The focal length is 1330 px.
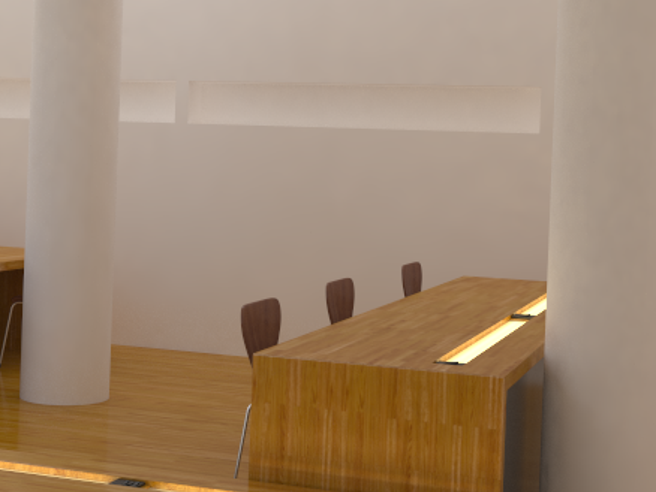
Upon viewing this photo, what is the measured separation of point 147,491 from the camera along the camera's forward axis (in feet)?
12.6

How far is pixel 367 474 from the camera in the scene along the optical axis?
3942mm

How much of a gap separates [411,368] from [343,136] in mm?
3949

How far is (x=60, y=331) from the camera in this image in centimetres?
620

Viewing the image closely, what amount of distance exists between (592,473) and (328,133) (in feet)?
12.8

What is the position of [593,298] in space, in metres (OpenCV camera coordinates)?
(0.82, 0.16, 4.14)

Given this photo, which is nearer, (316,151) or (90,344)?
(90,344)

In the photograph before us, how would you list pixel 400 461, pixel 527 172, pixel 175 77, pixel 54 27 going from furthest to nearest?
1. pixel 175 77
2. pixel 527 172
3. pixel 54 27
4. pixel 400 461

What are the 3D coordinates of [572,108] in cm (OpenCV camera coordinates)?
(76, -43, 417)

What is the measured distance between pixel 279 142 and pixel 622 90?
393 cm

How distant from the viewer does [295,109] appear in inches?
315

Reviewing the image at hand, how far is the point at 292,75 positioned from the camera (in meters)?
7.78

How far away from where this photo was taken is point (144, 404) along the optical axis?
634 cm

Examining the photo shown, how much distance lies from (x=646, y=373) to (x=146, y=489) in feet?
5.11

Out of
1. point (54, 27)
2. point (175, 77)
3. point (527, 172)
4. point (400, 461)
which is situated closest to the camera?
point (400, 461)

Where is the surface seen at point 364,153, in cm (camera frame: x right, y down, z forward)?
(21, -54, 767)

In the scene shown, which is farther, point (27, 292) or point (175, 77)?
point (175, 77)

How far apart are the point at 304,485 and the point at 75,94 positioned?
110 inches

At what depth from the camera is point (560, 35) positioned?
167 inches

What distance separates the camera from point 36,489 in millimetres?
3799

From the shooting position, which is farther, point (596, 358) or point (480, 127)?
point (480, 127)

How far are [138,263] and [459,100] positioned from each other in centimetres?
219

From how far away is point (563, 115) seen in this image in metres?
4.21
